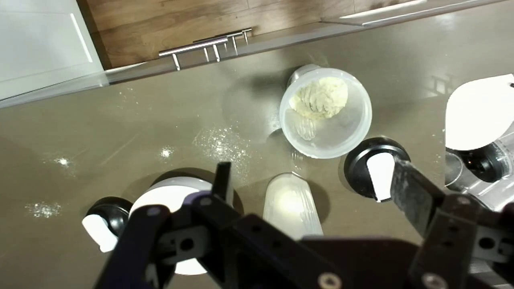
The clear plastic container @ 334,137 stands 0.13 metres high.
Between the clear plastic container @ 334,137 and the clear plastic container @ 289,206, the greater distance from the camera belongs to the clear plastic container @ 289,206.
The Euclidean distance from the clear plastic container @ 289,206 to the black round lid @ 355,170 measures 0.12 metres.
